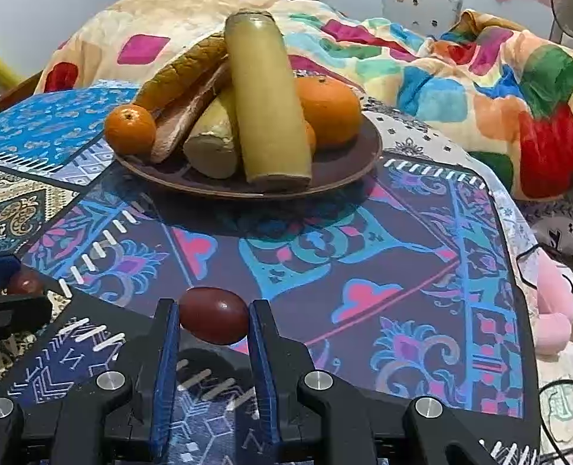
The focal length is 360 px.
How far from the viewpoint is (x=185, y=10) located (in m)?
0.672

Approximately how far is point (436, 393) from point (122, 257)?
6.51 inches

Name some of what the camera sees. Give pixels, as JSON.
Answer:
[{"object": "colourful quilt", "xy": [515, 87]}]

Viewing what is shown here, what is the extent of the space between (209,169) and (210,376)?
0.128 metres

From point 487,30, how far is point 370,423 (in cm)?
102.8

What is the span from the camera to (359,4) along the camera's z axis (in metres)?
1.721

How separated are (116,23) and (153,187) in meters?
0.639

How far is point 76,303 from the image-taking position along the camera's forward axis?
149mm

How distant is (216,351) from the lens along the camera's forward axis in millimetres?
142

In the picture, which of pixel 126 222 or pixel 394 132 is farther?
pixel 394 132

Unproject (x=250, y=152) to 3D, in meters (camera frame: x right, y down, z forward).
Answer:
(-0.018, -0.042, 0.188)

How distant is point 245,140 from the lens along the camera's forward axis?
0.629ft

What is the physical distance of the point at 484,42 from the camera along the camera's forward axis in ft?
2.377

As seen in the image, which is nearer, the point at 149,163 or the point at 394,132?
the point at 149,163

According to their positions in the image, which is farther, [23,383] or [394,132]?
[394,132]

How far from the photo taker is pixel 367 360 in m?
0.148

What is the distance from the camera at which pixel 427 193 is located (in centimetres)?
24.4

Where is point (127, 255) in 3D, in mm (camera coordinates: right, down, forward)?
(-82, 12, 177)
